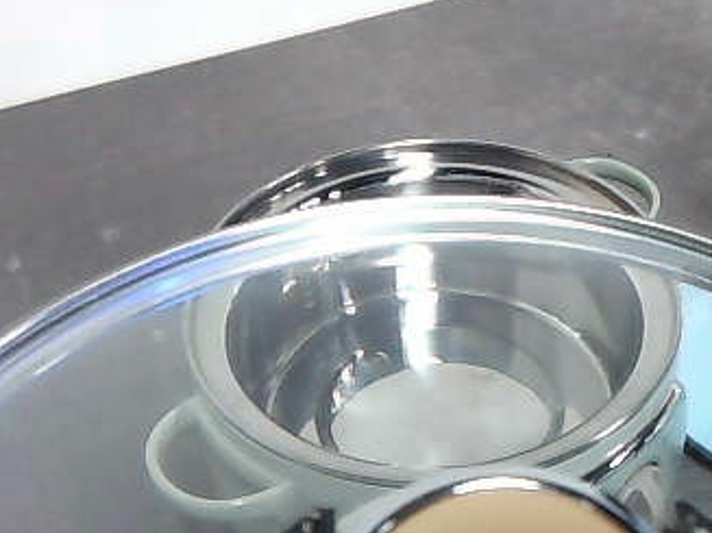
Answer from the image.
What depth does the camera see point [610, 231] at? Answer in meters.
0.195 meters

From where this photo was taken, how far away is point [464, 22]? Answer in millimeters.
918 millimeters

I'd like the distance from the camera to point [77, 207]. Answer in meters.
0.756 meters

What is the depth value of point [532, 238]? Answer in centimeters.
20.4 centimeters

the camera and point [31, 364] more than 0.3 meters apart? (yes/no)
No

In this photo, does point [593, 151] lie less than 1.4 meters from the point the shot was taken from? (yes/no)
Yes

